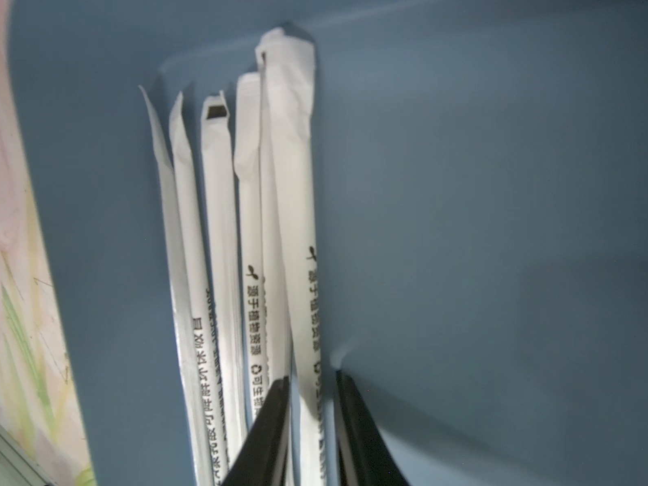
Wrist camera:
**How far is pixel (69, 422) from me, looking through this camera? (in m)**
About 0.200 metres

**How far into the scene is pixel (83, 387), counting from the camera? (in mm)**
About 99 millimetres

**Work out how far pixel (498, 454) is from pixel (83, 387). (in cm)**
About 14.6 centimetres

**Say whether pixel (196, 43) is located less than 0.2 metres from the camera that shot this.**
Yes

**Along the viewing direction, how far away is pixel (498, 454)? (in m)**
About 0.088 metres

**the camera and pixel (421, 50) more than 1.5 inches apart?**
Yes

